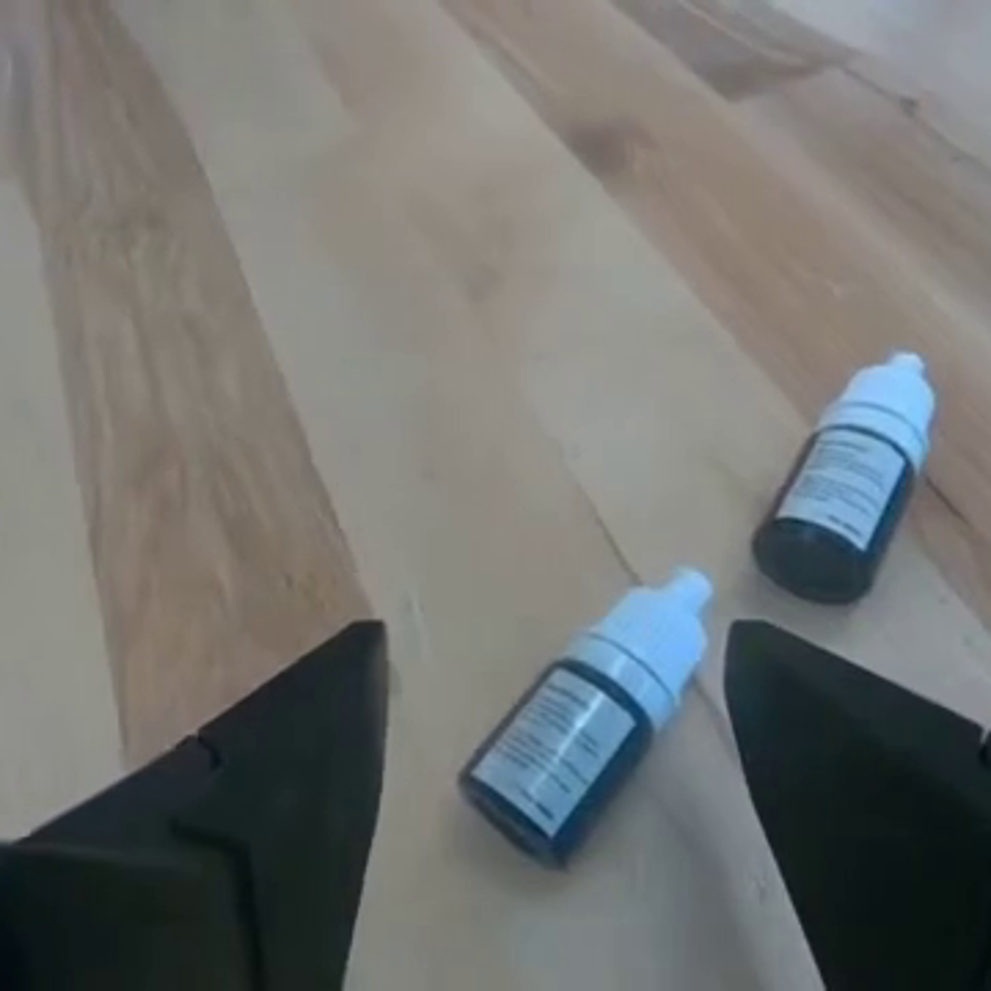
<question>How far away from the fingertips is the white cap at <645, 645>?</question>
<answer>0.9 in.</answer>
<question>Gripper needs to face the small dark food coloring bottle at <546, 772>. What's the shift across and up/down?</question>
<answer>Left by 0.0 in and down by 0.7 in.</answer>
